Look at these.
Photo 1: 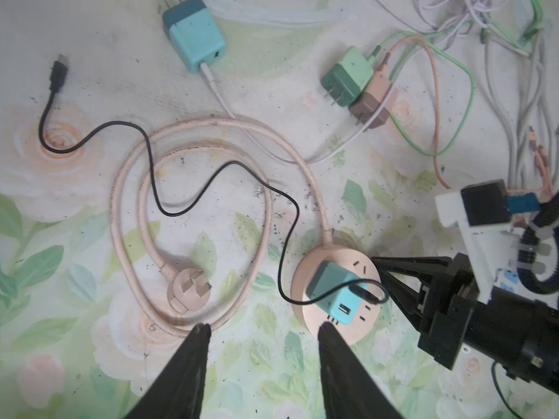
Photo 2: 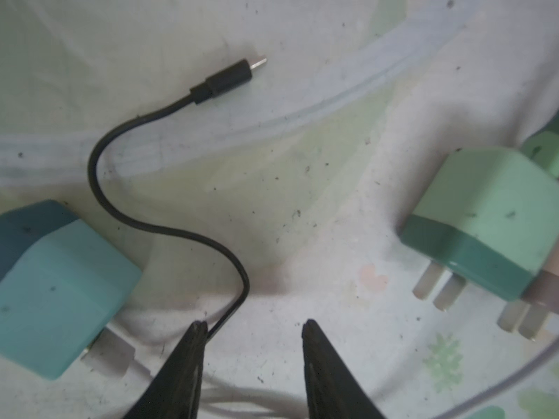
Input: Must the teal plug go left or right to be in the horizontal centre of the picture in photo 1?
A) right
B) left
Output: A
